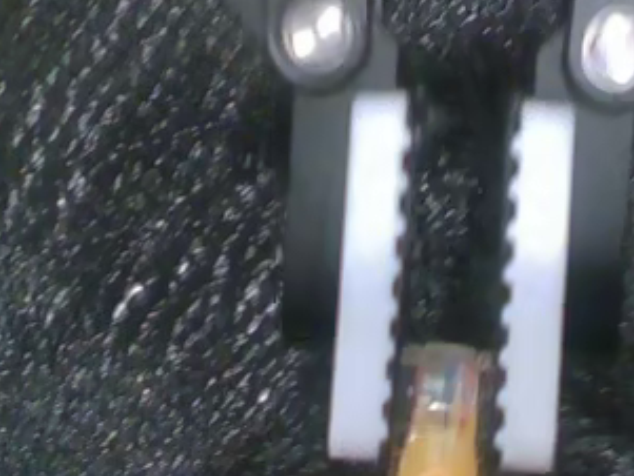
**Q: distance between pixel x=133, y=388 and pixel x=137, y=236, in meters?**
0.057 m

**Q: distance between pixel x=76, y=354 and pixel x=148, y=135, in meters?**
0.087 m

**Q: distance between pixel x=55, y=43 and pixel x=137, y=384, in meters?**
0.139 m

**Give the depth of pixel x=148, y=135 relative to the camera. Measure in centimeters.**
49.9 cm

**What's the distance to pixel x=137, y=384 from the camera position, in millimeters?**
477 mm

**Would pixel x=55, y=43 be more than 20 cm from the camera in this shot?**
Yes

